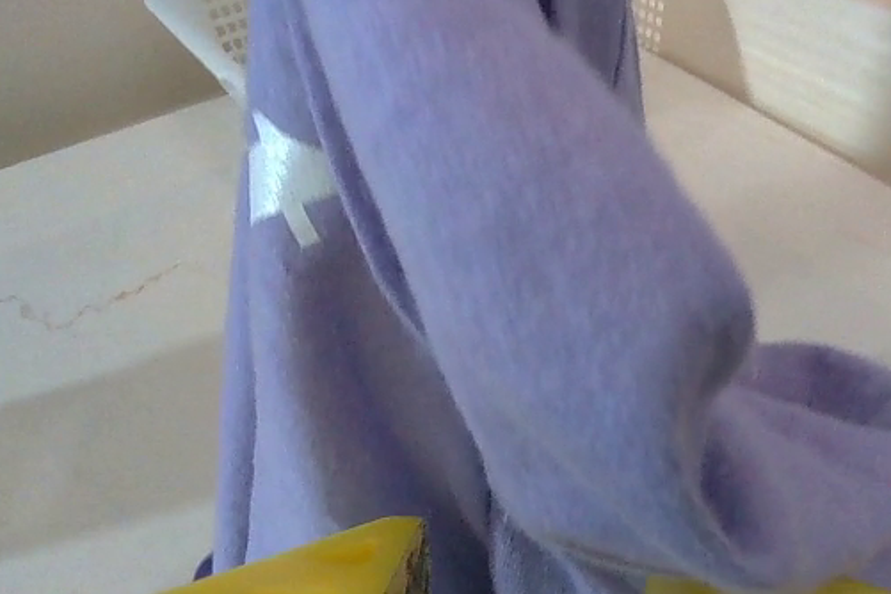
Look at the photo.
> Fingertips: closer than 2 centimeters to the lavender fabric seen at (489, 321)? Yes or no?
no
